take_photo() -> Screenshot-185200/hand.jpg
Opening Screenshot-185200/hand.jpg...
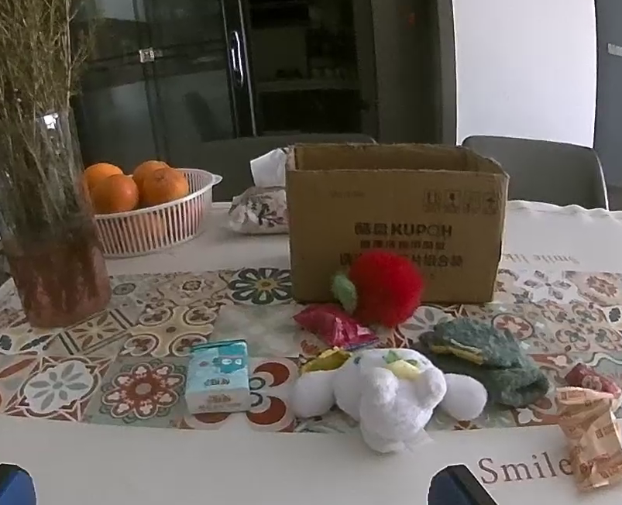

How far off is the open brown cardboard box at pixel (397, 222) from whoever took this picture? 48.7 centimetres
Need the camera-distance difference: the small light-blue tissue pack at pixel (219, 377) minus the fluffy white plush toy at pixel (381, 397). 7.3 centimetres
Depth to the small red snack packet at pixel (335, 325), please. 45.0 centimetres
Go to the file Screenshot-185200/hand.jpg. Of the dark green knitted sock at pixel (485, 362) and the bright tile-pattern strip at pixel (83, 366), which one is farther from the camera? the bright tile-pattern strip
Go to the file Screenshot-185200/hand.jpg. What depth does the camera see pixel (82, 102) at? 170.1 centimetres
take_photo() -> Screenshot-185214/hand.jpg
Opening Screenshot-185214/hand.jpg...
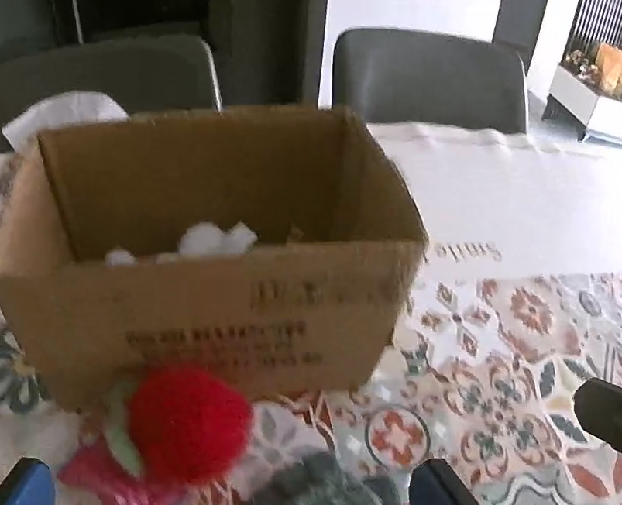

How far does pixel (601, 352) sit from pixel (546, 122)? 263.8 centimetres
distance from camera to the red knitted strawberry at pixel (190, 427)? 24.1 centimetres
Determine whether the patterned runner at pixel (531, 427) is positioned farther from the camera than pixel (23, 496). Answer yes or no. yes
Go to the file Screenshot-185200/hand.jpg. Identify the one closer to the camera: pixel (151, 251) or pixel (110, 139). pixel (151, 251)
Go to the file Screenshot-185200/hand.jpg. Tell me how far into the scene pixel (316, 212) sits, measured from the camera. 48.6 centimetres
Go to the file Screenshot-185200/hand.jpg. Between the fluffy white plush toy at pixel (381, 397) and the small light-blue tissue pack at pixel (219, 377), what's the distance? 14.3 centimetres
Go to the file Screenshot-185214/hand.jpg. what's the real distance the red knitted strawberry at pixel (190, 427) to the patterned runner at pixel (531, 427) 27.4 centimetres
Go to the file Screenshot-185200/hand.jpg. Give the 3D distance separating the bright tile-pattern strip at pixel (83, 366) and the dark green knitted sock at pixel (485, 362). 38.4 centimetres
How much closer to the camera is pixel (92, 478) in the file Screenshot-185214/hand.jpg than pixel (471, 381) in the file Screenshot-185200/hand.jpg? 11.2 centimetres
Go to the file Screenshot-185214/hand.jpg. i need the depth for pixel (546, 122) 260.3 centimetres
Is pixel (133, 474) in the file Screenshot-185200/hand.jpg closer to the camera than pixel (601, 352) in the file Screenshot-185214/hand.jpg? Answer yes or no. yes
